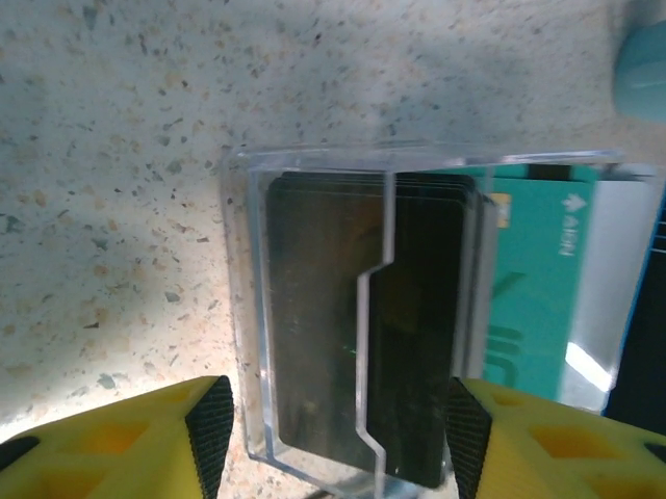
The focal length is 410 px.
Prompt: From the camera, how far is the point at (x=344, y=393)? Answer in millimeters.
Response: 115 mm

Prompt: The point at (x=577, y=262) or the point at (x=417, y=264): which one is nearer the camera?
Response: the point at (x=417, y=264)

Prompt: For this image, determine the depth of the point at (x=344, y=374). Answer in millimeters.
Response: 113 mm

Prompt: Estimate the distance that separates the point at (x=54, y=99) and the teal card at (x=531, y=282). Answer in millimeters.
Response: 137 mm

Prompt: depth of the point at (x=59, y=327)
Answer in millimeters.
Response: 95 mm

